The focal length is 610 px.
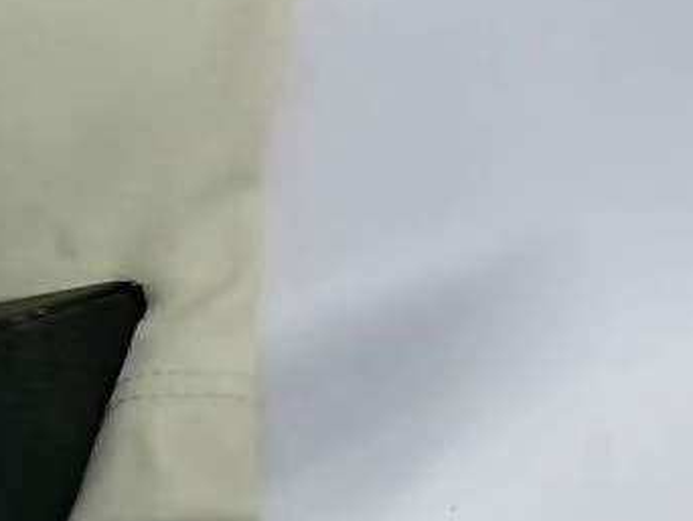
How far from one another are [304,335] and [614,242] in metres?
0.072

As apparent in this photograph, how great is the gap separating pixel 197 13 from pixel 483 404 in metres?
0.090

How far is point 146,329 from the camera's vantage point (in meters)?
0.095

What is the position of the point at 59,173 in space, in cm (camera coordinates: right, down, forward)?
(-4.5, -1.4, 10.6)

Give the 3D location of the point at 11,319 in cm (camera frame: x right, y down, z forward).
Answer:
(-3.7, 0.7, 7.6)

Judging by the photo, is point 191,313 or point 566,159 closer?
point 191,313

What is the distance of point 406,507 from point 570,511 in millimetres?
34

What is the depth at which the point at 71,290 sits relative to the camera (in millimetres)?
92

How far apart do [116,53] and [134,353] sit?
0.168 feet

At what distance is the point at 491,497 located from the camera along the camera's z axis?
0.116 metres

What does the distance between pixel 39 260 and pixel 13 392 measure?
3.5 cm

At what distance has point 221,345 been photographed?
9.5 centimetres

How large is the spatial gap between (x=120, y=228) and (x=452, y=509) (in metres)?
0.077

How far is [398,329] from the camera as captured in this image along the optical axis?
119 mm

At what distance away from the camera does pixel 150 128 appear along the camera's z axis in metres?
0.110

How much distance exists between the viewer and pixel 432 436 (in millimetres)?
117

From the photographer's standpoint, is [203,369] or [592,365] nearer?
[203,369]

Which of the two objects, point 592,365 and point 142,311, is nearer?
point 142,311

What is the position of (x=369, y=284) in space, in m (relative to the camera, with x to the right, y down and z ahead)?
(0.005, 0.005, 0.119)

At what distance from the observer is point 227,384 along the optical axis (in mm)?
95

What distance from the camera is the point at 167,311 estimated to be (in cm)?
9.6
